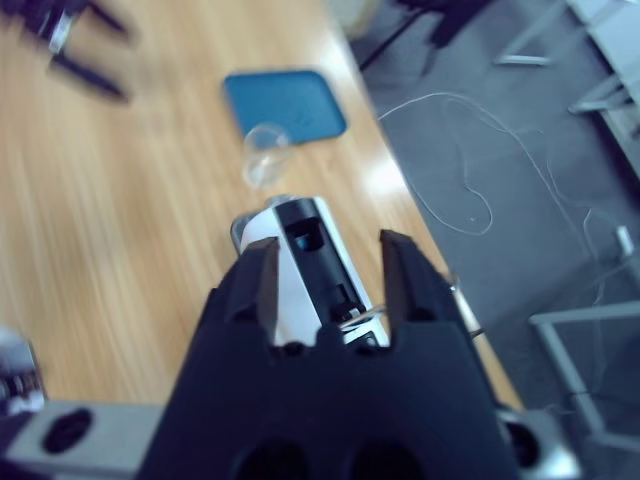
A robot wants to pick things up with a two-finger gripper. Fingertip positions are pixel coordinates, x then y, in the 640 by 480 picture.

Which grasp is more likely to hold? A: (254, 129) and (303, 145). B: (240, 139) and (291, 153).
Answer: B

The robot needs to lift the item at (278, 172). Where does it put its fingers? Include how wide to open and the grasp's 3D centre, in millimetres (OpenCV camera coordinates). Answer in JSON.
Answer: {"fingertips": [[244, 138], [290, 153]], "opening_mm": 82, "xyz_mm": [-105, -189, 519]}

